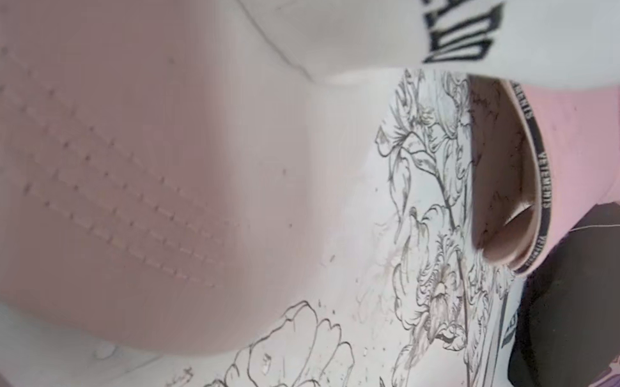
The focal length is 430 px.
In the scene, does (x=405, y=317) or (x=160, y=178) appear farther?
(x=405, y=317)

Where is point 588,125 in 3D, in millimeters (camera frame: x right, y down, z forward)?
(129, -30, 239)

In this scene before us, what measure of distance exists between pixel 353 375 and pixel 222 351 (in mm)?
91

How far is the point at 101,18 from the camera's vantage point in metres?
0.088

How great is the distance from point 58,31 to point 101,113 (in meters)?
0.018

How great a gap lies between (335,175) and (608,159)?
0.174m

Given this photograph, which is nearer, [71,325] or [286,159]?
[71,325]

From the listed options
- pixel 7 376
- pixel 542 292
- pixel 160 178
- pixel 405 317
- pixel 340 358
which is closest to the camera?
pixel 7 376

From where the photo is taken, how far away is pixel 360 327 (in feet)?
0.662

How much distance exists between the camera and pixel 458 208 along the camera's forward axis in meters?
0.268

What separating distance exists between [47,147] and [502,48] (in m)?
0.100

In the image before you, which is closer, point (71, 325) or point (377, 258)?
point (71, 325)

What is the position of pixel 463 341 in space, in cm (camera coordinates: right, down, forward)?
(10.0, 9.6, 31.6)

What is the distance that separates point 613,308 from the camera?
0.398 meters

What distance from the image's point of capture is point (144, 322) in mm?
108

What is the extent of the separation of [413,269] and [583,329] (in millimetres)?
227

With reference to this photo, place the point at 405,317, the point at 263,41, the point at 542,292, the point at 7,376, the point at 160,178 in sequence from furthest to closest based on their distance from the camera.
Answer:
the point at 542,292 → the point at 405,317 → the point at 263,41 → the point at 160,178 → the point at 7,376

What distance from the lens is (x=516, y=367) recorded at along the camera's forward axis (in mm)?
418

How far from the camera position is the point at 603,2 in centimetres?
9.3

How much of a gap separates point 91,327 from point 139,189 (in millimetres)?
34

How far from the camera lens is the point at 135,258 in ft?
0.338

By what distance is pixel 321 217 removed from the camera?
6.45 inches

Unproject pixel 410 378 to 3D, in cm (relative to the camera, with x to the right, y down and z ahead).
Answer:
(5.4, 9.9, 25.7)
